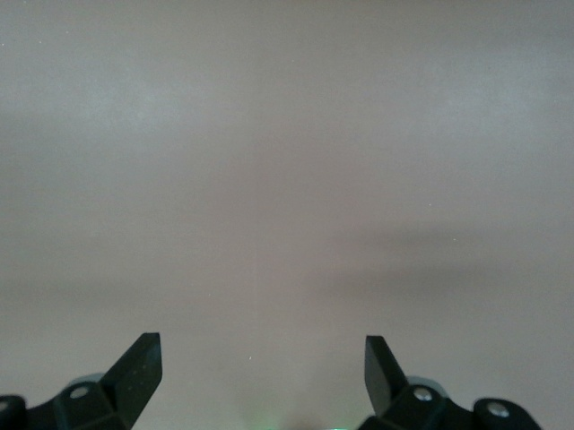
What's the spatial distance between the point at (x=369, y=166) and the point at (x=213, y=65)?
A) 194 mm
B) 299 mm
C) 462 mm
B
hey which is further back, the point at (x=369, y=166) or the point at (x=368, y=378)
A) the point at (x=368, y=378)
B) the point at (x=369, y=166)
B
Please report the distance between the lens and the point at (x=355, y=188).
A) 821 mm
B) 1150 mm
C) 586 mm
C
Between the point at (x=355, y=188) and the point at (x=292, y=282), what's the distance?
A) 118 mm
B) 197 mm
B
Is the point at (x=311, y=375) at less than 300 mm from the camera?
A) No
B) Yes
A
